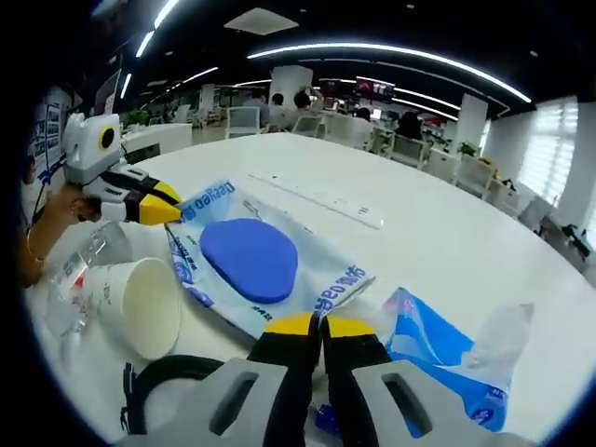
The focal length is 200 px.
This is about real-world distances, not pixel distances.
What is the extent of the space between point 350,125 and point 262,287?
2.469 meters

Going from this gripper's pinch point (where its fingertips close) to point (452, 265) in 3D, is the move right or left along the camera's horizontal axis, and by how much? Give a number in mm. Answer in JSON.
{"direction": "right", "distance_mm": 200}

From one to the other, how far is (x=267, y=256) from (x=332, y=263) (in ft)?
0.215

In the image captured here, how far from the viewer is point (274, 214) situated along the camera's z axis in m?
0.242

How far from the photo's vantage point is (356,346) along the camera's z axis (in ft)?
0.237

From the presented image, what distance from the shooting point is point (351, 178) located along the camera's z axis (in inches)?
20.39

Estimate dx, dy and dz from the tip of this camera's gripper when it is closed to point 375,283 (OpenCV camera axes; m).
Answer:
(0.056, 0.009, 0.080)

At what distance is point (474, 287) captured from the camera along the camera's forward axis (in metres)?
0.209

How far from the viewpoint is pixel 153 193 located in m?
0.175

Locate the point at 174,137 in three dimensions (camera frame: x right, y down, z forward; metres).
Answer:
(-1.390, -0.877, 1.427)

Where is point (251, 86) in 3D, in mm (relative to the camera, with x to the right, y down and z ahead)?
(-1690, -3719, 4061)

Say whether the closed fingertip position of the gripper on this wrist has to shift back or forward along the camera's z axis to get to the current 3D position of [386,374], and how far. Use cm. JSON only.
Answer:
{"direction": "back", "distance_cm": 7.6}

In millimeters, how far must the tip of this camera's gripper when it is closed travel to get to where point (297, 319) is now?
38

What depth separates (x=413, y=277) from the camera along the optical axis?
22.2 centimetres

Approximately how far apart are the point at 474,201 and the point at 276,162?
78.2 centimetres

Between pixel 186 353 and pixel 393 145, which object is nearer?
pixel 186 353

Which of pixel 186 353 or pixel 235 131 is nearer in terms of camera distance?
pixel 186 353

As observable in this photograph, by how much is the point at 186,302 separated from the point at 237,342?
0.066 meters

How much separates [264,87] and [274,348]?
5674 millimetres

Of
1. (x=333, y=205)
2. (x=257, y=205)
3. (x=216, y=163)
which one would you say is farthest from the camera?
(x=216, y=163)

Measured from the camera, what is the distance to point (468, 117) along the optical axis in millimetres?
2979

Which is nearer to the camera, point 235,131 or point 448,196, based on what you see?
point 448,196

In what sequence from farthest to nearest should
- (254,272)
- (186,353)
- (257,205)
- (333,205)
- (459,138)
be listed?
(459,138) > (333,205) > (257,205) > (254,272) > (186,353)

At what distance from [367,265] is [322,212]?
0.133 meters

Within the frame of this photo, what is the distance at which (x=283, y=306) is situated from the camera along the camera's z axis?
15.9cm

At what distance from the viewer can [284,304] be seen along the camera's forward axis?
6.37 inches

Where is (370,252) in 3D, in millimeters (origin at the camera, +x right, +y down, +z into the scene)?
(72, 35, 254)
